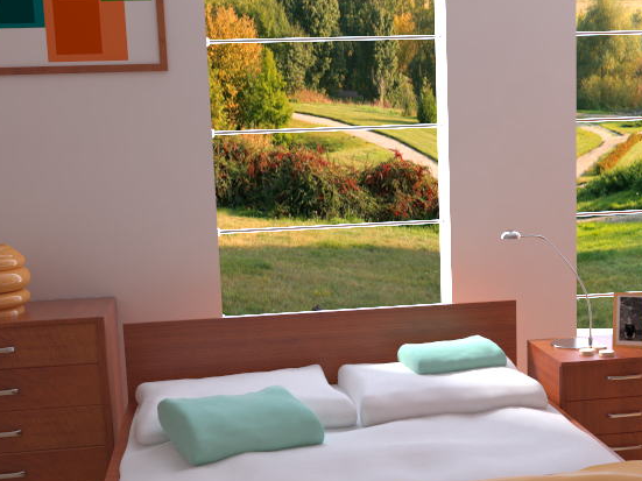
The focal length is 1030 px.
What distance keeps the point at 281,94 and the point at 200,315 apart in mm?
2311

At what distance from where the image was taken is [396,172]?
606cm

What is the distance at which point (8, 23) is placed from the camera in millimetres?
3749

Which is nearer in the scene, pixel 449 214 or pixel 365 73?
pixel 449 214

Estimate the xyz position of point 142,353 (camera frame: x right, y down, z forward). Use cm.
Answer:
(-63, 40, 367)

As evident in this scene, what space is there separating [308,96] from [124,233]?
234cm

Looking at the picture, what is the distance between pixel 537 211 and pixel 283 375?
1.25 metres

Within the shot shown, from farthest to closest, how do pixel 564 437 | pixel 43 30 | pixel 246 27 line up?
pixel 246 27 > pixel 43 30 > pixel 564 437

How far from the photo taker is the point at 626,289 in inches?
238

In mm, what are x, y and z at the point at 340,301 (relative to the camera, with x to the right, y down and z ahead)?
(118, 360, 6117)

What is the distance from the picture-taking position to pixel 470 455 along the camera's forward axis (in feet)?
9.26

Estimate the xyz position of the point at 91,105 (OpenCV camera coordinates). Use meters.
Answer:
(-0.83, -0.49, 3.81)

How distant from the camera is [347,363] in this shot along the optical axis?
3.75m

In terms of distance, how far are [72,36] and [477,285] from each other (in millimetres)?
1765

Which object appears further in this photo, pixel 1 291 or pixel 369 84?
pixel 369 84

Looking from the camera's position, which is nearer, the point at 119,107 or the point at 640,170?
the point at 119,107

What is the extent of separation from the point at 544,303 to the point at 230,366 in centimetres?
128

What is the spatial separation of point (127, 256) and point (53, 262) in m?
0.27

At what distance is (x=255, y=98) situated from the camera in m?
5.93

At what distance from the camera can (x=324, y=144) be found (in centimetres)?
601

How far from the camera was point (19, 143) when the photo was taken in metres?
3.80

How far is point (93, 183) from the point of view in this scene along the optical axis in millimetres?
3842

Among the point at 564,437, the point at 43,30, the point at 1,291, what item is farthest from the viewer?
the point at 43,30
